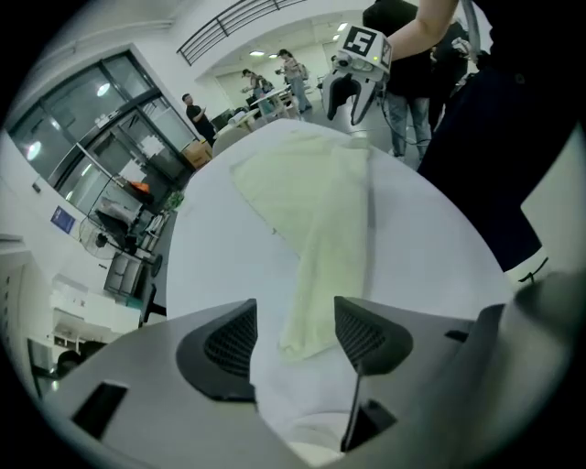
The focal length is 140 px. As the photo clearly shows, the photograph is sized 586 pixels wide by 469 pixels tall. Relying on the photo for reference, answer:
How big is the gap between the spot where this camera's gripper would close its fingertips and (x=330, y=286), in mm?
83

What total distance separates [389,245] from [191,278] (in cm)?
41.2

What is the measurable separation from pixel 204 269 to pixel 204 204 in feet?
0.837

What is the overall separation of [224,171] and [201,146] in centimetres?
361.6

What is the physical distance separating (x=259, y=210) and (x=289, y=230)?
0.329 feet

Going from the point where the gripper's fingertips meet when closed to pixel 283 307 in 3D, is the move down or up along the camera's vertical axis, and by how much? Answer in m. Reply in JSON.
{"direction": "down", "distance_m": 0.056}

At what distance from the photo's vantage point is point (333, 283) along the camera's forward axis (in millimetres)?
178

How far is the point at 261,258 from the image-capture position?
0.243 m

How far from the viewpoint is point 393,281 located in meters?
0.157

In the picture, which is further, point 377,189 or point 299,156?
point 299,156

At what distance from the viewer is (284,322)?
178 mm

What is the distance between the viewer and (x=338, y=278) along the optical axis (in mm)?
179

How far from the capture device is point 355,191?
223 mm

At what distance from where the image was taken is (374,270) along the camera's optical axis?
0.568ft

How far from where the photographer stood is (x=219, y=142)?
30.41 inches

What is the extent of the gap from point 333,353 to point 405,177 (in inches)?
12.91

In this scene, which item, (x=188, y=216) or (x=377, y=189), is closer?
(x=377, y=189)

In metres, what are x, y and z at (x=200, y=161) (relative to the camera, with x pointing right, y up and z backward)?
(-2.459, 1.913, -3.014)

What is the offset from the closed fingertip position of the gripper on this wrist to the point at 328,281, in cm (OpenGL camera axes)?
(4.0, -1.3, -7.2)

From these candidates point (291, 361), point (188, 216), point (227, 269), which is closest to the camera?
point (291, 361)

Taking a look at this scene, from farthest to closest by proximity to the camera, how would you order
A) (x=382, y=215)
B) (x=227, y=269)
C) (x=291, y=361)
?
(x=227, y=269) > (x=382, y=215) > (x=291, y=361)

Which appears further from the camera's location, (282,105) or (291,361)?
(282,105)

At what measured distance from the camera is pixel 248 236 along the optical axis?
0.916 feet

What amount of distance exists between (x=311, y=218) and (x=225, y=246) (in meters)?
0.198

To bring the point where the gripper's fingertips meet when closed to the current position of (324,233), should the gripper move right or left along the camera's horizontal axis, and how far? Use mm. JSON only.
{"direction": "right", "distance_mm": 40}

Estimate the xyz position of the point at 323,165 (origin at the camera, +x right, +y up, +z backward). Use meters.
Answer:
(0.072, 0.165, -0.310)

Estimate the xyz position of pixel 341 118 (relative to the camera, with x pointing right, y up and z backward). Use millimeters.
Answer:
(813, 1977, -1892)
